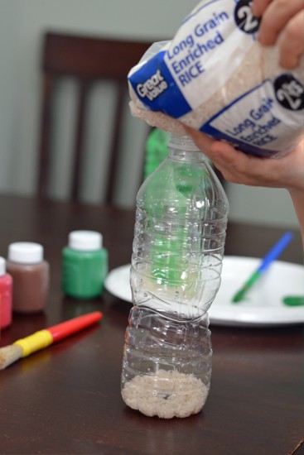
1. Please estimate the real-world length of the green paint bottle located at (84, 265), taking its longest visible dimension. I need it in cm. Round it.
7 cm or so.
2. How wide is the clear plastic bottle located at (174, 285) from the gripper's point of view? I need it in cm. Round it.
Probably around 7 cm.
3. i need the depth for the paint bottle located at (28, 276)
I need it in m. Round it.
It's about 1.13 m away.
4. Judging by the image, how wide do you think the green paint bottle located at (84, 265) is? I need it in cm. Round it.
About 4 cm, judging by the image.
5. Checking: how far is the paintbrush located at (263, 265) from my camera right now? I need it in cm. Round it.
Estimated at 128 cm.
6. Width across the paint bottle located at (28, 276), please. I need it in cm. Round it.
Maybe 3 cm.
